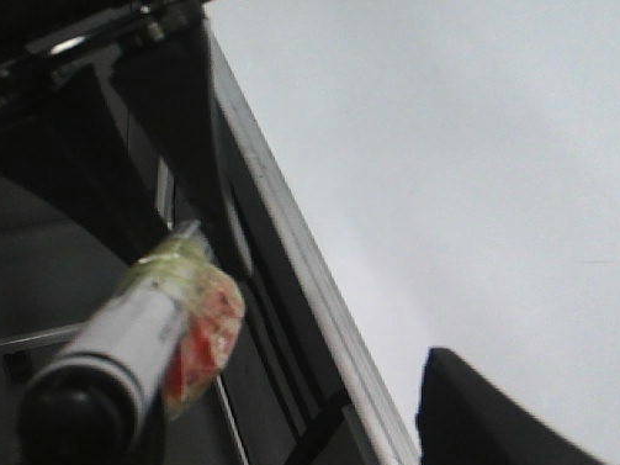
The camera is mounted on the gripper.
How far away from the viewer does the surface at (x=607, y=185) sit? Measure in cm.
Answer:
~32.4 centimetres.
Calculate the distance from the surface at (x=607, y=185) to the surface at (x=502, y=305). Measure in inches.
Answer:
~3.3 inches.
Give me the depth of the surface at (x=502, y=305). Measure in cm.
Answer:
~32.2 centimetres.
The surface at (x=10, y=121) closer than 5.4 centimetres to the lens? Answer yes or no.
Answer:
No.
